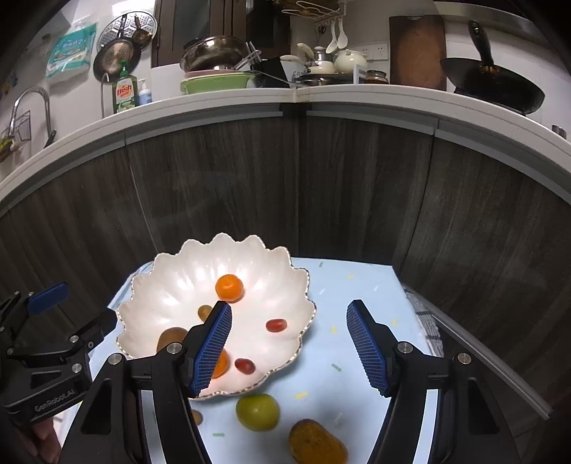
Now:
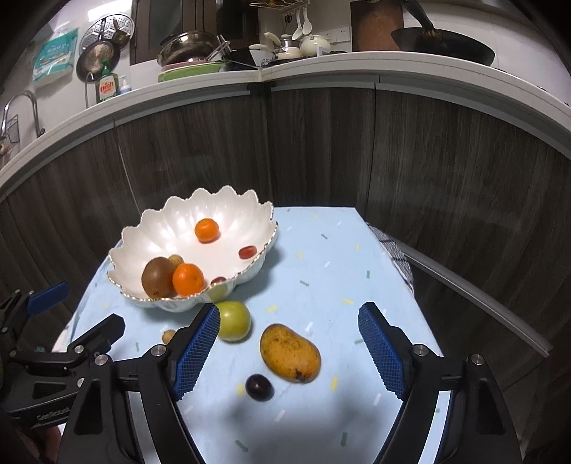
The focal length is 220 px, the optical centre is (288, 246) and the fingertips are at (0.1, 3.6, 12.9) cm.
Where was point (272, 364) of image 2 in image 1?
[301, 462]
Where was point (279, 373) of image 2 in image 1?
out of view
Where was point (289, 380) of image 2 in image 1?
out of view
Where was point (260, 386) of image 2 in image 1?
out of view
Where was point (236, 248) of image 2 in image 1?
[263, 317]
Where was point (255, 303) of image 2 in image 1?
[283, 388]
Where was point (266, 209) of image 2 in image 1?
[300, 277]
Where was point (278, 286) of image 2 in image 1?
[308, 369]
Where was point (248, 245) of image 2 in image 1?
[277, 317]
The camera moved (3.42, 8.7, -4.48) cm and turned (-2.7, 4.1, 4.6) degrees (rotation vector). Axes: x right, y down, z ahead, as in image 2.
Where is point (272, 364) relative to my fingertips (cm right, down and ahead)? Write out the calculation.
Match in image 1: (301, 462)
Lens distortion: too large to triangulate
Depth by eye ≈ 18.9 cm
Right of the camera ≈ -1.5 cm
Down from the camera ≈ 11.4 cm
From the fingertips = (right, down, depth) - fingertips = (-1.5, 11.4, 18.9) - (0.1, 3.6, 12.9) = (-1.6, 7.8, 6.0) cm
Is that point where the fingertips would close? no
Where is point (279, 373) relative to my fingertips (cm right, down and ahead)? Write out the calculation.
Match in image 1: out of view, so can't triangulate
Depth by eye ≈ 18.5 cm
Right of the camera ≈ -0.9 cm
Down from the camera ≈ 12.1 cm
From the fingertips = (right, down, depth) - fingertips = (-0.9, 12.1, 18.5) - (0.1, 3.6, 12.9) = (-1.0, 8.5, 5.6) cm
Is that point where the fingertips would close? no
